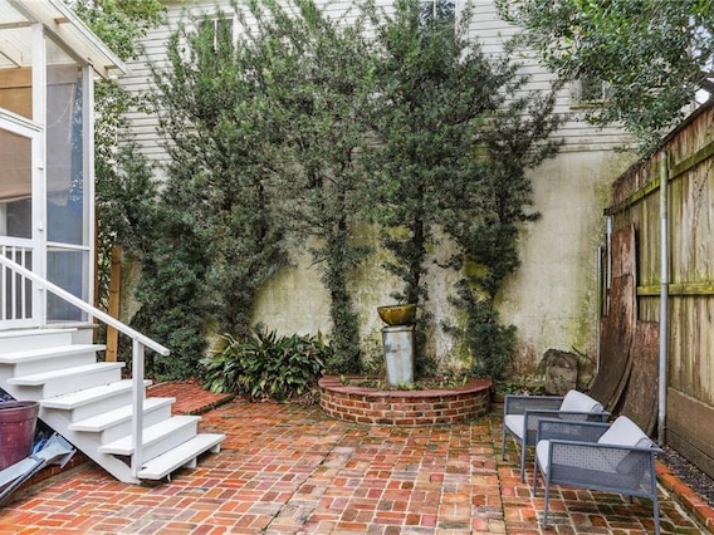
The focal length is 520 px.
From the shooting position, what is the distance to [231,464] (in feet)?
13.8

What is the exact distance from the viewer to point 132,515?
3.28 meters

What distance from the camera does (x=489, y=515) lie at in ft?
10.5

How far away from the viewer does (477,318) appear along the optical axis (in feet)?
21.9

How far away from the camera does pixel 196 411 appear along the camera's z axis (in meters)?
5.70

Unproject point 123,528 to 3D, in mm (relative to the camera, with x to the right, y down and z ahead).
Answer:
(-1390, 1556, 3106)

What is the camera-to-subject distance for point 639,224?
5.17 meters

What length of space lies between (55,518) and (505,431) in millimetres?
3304

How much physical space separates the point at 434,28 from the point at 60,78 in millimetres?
4215

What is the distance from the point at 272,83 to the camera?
21.5ft

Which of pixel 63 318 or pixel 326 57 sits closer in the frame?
pixel 63 318

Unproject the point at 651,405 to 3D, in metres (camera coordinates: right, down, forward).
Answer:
(2.54, 1.18, 4.40)

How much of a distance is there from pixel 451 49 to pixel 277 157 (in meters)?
2.54

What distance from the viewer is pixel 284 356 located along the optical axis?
669cm

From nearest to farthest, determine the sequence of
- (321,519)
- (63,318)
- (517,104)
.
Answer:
(321,519)
(63,318)
(517,104)

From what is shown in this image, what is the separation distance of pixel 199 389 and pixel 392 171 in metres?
3.74

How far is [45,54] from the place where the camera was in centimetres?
518

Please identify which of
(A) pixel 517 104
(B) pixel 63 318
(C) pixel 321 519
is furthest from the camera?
(A) pixel 517 104

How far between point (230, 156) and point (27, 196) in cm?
255

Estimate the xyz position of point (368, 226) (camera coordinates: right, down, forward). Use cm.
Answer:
(17, -57, 716)

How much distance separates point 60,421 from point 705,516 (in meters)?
4.33
